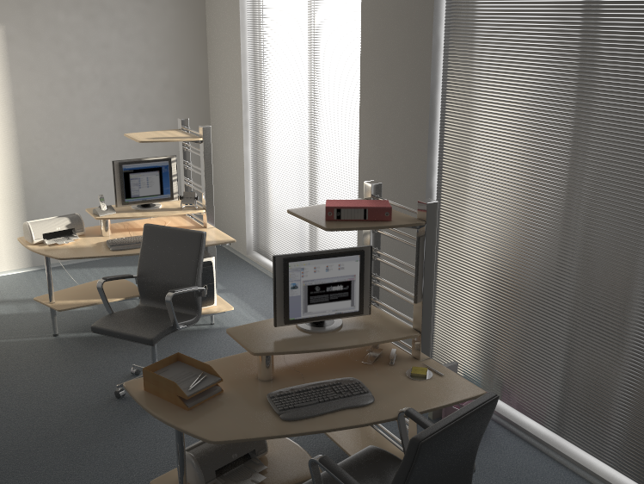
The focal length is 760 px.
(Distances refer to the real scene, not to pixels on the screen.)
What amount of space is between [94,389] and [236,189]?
10.1ft

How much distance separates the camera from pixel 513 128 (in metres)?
4.39

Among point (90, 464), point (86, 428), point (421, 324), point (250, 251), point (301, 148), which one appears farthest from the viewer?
point (250, 251)

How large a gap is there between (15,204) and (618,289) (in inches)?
217

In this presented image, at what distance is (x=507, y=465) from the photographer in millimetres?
4324

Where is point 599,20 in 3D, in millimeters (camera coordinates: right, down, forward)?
(1362, -1087, 3786)

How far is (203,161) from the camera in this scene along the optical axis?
6053mm

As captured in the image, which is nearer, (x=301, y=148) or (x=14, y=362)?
(x=14, y=362)

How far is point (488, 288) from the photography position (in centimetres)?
478

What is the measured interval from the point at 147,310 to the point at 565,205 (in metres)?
2.77

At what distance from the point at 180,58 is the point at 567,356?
197 inches

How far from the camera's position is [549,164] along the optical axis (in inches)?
165

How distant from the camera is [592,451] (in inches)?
168

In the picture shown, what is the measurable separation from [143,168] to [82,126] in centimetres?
162

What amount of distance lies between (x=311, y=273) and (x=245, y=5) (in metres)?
4.04

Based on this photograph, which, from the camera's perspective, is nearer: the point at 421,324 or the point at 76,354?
the point at 421,324

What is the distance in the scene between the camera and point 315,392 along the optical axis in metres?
3.56

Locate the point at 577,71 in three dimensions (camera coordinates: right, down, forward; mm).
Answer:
(1308, -875, 3952)

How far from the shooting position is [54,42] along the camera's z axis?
699 cm

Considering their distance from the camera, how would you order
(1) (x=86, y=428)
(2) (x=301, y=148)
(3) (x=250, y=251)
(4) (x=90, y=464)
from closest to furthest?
(4) (x=90, y=464)
(1) (x=86, y=428)
(2) (x=301, y=148)
(3) (x=250, y=251)

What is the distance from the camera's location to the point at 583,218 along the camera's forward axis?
13.3 feet

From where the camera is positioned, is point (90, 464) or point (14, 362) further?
point (14, 362)

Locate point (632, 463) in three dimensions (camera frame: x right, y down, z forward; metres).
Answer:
(1.62, 1.16, 4.04)
